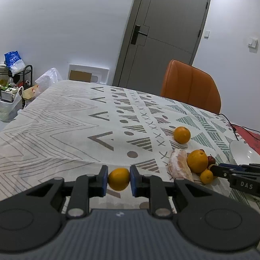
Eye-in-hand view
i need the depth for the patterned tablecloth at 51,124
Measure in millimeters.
241 millimetres

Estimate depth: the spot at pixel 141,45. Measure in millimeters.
1448 millimetres

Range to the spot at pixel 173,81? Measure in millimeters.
719 millimetres

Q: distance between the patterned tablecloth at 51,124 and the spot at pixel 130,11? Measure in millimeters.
1590 millimetres

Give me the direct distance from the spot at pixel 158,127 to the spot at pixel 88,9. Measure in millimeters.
1570 millimetres

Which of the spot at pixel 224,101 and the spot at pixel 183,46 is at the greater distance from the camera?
the spot at pixel 183,46

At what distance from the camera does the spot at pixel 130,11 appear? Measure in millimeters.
1208 millimetres

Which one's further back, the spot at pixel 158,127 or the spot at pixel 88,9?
the spot at pixel 88,9

